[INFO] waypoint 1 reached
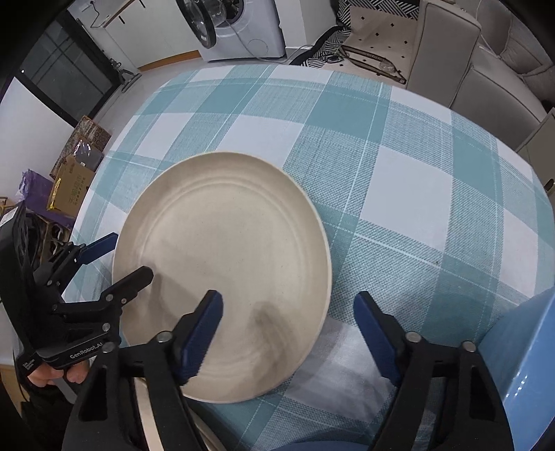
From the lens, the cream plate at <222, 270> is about 16.1 cm away.
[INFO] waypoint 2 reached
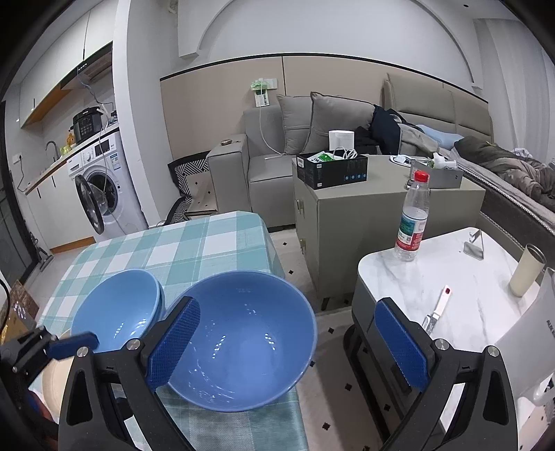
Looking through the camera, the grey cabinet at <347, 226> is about 54.9 cm away.
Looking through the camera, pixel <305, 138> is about 134.3 cm away.
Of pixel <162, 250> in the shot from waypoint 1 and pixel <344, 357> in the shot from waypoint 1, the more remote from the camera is pixel <162, 250> in the shot from waypoint 1.
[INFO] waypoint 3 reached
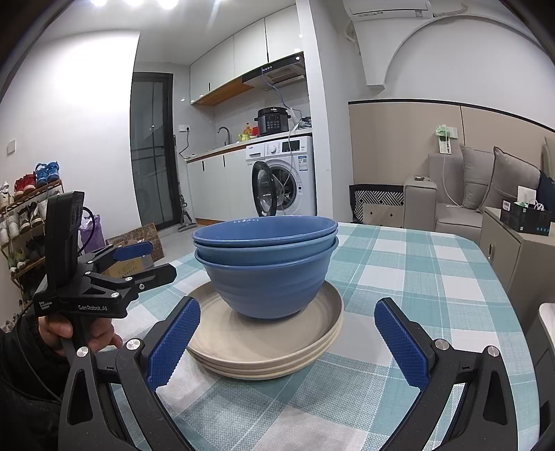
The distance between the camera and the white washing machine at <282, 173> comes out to 156.1 cm.
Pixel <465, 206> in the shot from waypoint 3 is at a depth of 109.1 cm.
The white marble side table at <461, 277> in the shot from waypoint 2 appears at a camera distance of 40.8 cm.
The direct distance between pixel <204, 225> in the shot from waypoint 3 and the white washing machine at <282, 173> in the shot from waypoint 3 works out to 148.9 cm.
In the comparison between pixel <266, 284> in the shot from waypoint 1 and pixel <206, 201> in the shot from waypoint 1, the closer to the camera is pixel <266, 284> in the shot from waypoint 1.
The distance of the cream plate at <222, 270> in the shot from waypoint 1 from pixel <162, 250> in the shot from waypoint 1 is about 7.0 cm.
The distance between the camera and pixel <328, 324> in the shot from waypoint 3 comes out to 21.8 cm.
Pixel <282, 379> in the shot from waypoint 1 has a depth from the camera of 11.1 cm.
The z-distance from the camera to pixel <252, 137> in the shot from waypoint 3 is 195.7 cm.
